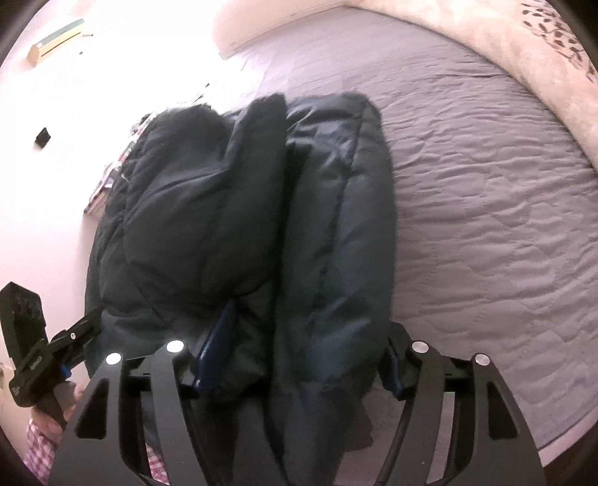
Seen from the camera, the point at (348, 353) lies at a depth of 7 centimetres.
The distance from the camera to the point at (237, 131) is 11 centimetres.
In the real scene, the point at (323, 374) and the point at (246, 120) are separated by 13 centimetres, point to point.
The distance from the camera to the point at (323, 374) comes out to 8 centimetres.
Measured from the camera, the point at (246, 120) is 11 centimetres away.
